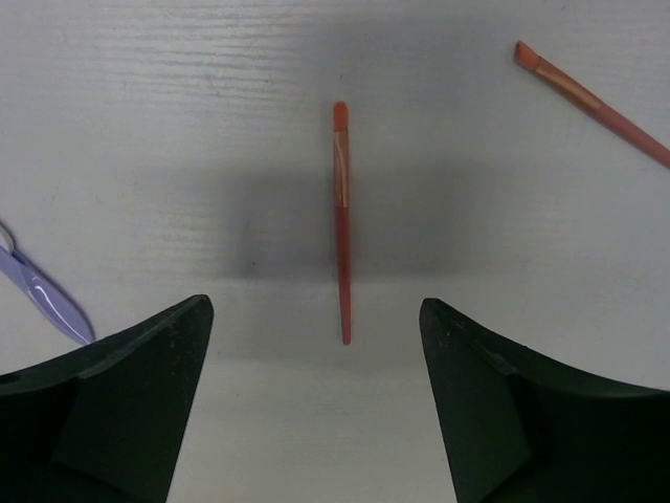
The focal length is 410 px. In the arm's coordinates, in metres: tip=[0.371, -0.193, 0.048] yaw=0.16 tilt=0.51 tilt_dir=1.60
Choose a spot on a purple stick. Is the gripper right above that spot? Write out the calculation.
Purple stick: at (42, 297)
Spot straight below the gripper: (313, 272)
Offset right in the image ≈ -0.118 m
Offset up in the image ≈ -0.010 m
Image right, in the arm's axes = (cos(yaw), sin(yaw)) = (cos(0.16), sin(0.16)) = (0.987, 0.159)
Image up, in the arm's axes = (-sin(yaw), cos(yaw)) = (-0.159, 0.987)
Move = offset right × image right + offset up × image up = -0.118 × (0.987, 0.159) + (-0.010) × (-0.159, 0.987) = (-0.115, -0.029) m
Goal = tip + move = (0.371, -0.193) + (-0.115, -0.029) = (0.256, -0.222) m
Distance to move = √((-0.115)² + (-0.029)²) = 0.119 m
Lined up (within 0.02 m)? 0.119 ≥ 0.02, so no
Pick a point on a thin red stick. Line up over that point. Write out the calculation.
Thin red stick: at (342, 220)
Spot straight below the gripper: (313, 272)
Offset right in the image ≈ 0.012 m
Offset up in the image ≈ 0.023 m
Image right, in the arm's axes = (cos(yaw), sin(yaw)) = (cos(0.16), sin(0.16)) = (0.987, 0.159)
Image up, in the arm's axes = (-sin(yaw), cos(yaw)) = (-0.159, 0.987)
Move = offset right × image right + offset up × image up = 0.012 × (0.987, 0.159) + 0.023 × (-0.159, 0.987) = (0.008, 0.025) m
Goal = tip + move = (0.371, -0.193) + (0.008, 0.025) = (0.379, -0.168) m
Distance to move = √(0.008² + 0.025²) = 0.026 m
Lined up to begin with (within 0.02 m)? 0.026 ≥ 0.02, so no
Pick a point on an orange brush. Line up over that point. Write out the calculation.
Orange brush: at (592, 103)
Spot straight below the gripper: (313, 272)
Offset right in the image ≈ 0.103 m
Offset up in the image ≈ 0.068 m
Image right, in the arm's axes = (cos(yaw), sin(yaw)) = (cos(0.16), sin(0.16)) = (0.987, 0.159)
Image up, in the arm's axes = (-sin(yaw), cos(yaw)) = (-0.159, 0.987)
Move = offset right × image right + offset up × image up = 0.103 × (0.987, 0.159) + 0.068 × (-0.159, 0.987) = (0.091, 0.083) m
Goal = tip + move = (0.371, -0.193) + (0.091, 0.083) = (0.462, -0.110) m
Distance to move = √(0.091² + 0.083²) = 0.123 m
Lined up to begin with (within 0.02 m)? 0.123 ≥ 0.02, so no
